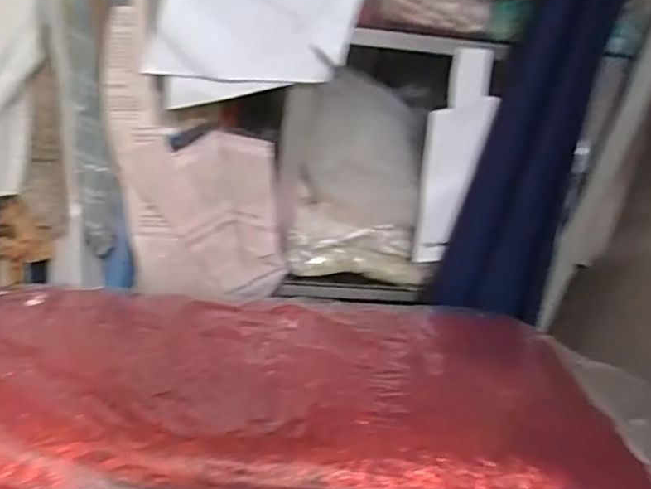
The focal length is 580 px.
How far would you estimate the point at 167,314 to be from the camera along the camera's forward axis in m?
0.73

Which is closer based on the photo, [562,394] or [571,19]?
[562,394]

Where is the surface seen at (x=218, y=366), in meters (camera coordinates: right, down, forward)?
(-0.130, 0.148, 0.682)

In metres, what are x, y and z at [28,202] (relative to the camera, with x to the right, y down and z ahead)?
(-0.451, -0.064, 0.845)

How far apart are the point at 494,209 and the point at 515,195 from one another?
0.04m

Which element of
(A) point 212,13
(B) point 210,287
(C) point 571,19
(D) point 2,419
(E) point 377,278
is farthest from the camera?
(E) point 377,278

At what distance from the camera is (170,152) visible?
2.646ft

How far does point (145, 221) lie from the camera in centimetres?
84.4

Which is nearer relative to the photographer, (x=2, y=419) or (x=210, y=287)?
(x=2, y=419)

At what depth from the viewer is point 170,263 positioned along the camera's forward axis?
0.87 m

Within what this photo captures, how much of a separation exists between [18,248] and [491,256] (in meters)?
0.76

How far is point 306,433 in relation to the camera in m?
0.62

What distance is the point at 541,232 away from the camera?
3.101 feet

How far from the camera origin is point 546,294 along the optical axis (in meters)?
1.01

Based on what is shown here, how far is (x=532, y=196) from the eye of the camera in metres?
0.91

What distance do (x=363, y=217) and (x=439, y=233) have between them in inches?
4.98

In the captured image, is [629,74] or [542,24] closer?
[542,24]

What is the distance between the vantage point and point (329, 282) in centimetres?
103.3

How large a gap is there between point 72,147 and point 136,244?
0.17 meters

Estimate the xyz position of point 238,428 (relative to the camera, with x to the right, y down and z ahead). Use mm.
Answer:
(-93, 198, 602)

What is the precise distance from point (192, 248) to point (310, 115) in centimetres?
26.4

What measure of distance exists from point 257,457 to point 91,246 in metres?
0.49

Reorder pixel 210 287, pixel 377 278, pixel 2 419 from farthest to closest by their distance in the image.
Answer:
pixel 377 278
pixel 210 287
pixel 2 419
